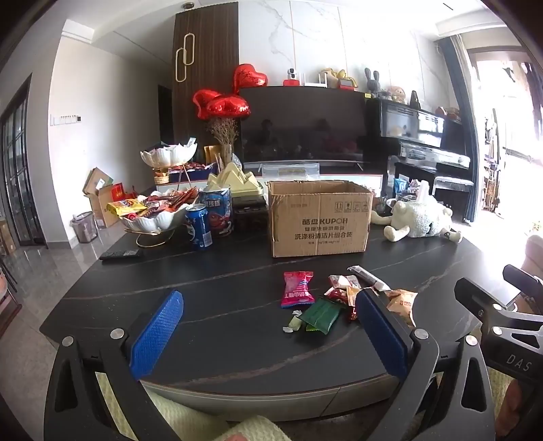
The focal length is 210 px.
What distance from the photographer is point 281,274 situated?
1.418ft

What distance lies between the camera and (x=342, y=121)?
165.7cm

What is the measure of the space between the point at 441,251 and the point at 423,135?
189.0 centimetres

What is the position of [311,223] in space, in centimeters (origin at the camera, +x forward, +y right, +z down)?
(44.0, 9.1, -1.6)

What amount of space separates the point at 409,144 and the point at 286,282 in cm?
169.8

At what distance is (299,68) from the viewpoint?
151.8 centimetres

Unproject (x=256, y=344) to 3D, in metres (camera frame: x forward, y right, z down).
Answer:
(0.277, -0.019, 0.170)

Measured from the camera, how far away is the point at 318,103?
5.167 ft

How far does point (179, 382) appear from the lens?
0.209 metres

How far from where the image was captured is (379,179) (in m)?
1.605

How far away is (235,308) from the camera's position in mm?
348

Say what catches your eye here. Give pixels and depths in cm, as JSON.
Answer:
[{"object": "green packet", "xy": [320, 316], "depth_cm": 29.1}, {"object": "black table", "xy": [217, 292], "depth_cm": 38.6}, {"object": "blue carton", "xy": [217, 212], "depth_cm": 56.7}, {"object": "pink packet", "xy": [298, 289], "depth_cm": 35.6}, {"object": "blue can", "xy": [199, 228], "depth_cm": 50.4}, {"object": "remote", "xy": [120, 254], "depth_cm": 48.8}]

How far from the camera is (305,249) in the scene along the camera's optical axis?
47.0cm

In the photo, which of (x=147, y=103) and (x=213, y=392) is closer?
(x=213, y=392)

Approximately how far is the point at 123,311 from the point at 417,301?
57.9cm

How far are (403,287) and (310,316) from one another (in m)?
0.226

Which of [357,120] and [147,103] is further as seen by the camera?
[147,103]

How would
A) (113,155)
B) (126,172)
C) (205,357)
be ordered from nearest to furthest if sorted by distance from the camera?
(205,357) < (113,155) < (126,172)
